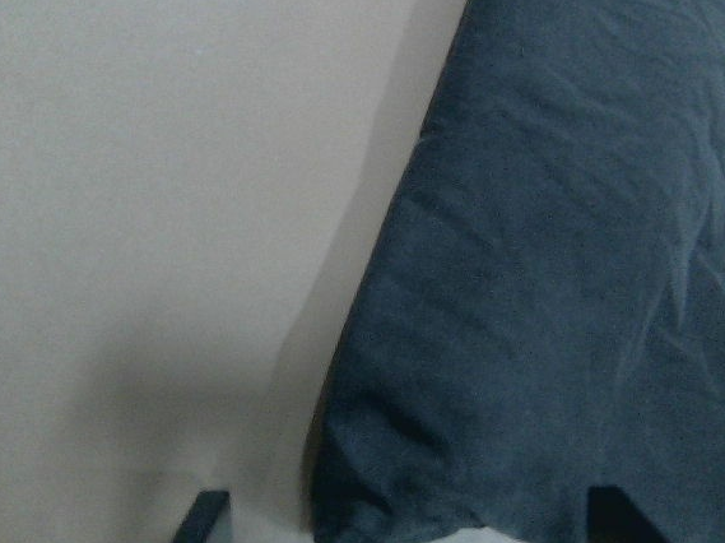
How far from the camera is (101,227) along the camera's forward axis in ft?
0.502

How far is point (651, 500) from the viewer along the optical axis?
22.4 centimetres

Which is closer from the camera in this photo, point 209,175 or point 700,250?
point 209,175

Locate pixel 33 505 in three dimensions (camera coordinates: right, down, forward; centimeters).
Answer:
(-7.8, 5.5, 13.8)

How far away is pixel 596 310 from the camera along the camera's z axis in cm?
22.1

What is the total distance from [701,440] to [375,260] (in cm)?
15.8

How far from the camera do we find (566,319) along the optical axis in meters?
0.213

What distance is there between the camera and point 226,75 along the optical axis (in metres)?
0.175

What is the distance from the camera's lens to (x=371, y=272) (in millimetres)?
188

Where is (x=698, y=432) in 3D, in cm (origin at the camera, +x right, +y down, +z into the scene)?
(13.6, 6.5, 23.8)

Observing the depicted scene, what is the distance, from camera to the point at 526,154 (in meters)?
0.215

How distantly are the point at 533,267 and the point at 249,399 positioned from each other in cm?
10.9

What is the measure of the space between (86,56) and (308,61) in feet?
0.214

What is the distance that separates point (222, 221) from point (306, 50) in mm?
63

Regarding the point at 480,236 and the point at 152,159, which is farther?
the point at 480,236

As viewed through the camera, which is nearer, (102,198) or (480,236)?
(102,198)

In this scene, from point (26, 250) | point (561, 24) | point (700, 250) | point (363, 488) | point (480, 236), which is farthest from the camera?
point (700, 250)

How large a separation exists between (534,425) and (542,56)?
132 millimetres

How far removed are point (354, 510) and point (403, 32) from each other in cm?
15.8

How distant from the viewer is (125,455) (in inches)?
5.88

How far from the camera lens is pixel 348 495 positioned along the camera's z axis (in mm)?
168

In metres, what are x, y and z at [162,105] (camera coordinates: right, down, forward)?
(-0.055, -0.046, 0.165)

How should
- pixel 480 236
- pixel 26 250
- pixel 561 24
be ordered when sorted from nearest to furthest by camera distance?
pixel 26 250
pixel 480 236
pixel 561 24
